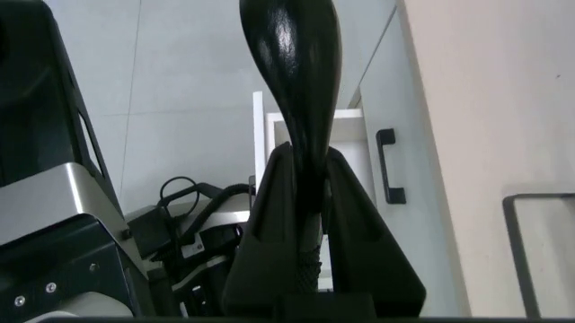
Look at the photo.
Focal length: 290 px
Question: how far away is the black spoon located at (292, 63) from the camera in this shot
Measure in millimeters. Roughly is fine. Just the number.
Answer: 91

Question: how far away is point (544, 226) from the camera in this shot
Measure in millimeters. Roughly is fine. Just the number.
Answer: 223

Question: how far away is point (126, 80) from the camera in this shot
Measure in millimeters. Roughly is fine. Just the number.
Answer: 1211

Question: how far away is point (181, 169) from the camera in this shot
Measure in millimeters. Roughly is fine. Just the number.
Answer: 1078

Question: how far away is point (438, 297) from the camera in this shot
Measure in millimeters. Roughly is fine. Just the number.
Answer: 287

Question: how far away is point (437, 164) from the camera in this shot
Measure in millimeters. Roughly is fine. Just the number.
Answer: 241

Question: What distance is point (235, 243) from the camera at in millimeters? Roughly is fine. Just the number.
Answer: 824

